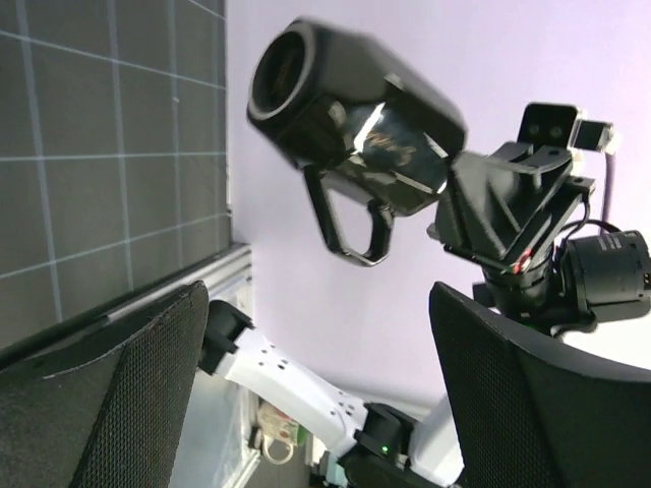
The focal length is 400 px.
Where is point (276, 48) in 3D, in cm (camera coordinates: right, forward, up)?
(-2.5, 19.8, 9.9)

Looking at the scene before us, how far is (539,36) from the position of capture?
0.589 metres

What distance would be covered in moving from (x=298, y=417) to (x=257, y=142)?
50.6 centimetres

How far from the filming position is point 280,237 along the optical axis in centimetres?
81.1

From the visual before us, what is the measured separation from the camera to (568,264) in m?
0.322

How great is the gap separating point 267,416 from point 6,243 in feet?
2.438

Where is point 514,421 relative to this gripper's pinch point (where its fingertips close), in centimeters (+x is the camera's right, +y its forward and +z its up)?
(4.4, -6.4, -2.0)

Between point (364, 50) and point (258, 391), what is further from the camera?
point (258, 391)

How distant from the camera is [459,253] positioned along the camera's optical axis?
0.293 m

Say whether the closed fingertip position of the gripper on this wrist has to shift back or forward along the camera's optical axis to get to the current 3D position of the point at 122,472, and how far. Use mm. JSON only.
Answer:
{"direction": "back", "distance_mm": 63}

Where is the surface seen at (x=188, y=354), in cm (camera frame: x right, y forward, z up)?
(-4.4, 12.8, -3.5)

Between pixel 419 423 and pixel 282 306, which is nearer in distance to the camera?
pixel 419 423

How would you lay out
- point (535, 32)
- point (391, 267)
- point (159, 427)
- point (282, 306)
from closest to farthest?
point (159, 427)
point (535, 32)
point (391, 267)
point (282, 306)

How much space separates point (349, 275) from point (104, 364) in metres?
0.714

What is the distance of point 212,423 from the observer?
778mm

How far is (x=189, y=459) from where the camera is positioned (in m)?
0.714

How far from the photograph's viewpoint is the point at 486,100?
633mm

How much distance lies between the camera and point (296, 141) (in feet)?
0.641

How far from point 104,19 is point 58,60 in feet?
0.272

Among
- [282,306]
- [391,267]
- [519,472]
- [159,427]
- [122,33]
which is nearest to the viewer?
[519,472]

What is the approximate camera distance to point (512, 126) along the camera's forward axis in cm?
63.1

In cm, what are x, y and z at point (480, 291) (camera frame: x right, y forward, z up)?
(14.7, 37.9, -4.3)

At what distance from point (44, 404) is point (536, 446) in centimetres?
8.7

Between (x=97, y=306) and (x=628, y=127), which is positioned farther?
(x=628, y=127)

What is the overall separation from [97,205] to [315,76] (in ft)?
1.296

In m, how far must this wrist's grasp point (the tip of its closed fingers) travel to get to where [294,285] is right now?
0.687

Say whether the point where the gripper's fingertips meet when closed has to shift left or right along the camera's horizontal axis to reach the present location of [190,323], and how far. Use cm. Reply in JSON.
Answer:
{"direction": "left", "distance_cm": 4.1}
